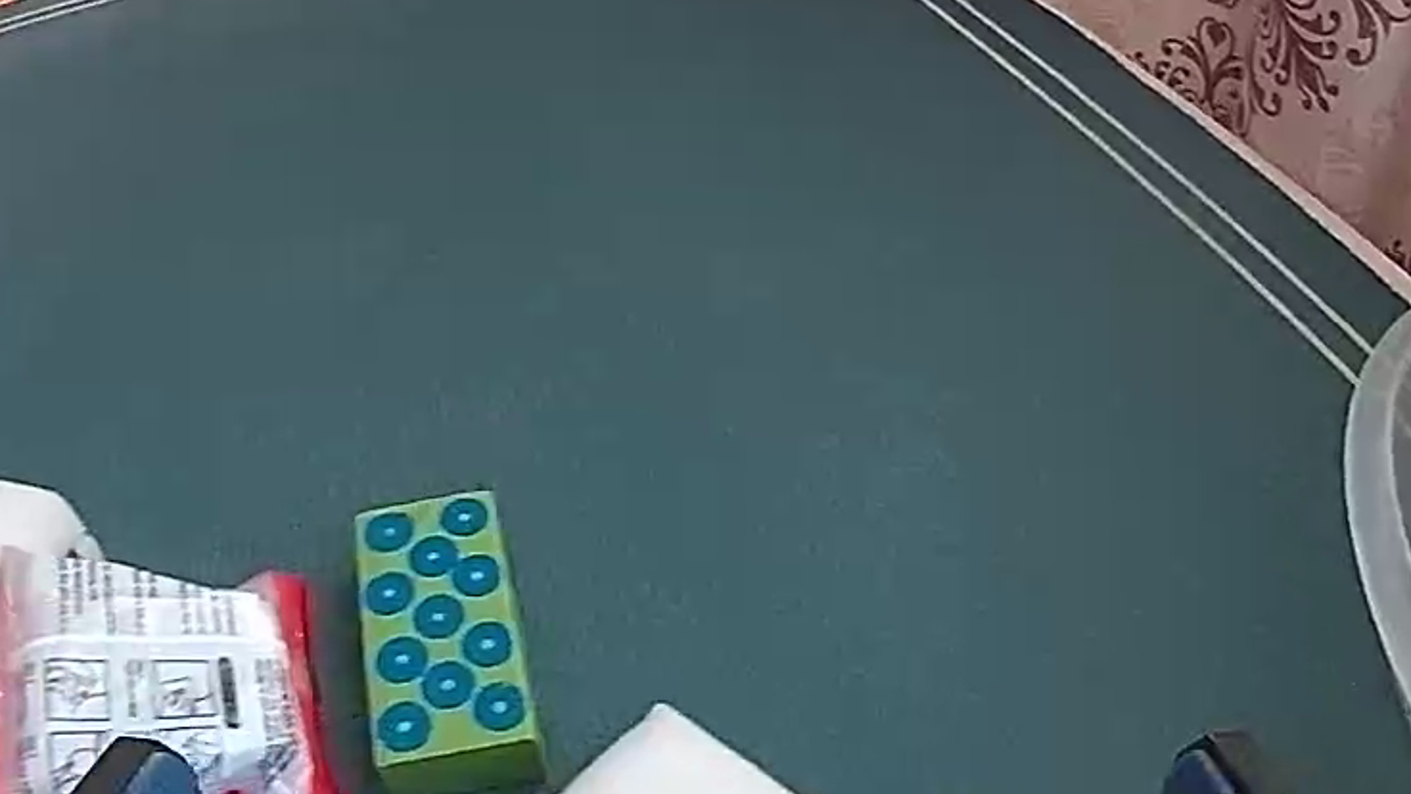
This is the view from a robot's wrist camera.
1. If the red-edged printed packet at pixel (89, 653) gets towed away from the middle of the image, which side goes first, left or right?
left
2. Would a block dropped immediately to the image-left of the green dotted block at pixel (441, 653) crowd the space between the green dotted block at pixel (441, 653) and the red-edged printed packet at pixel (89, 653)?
yes
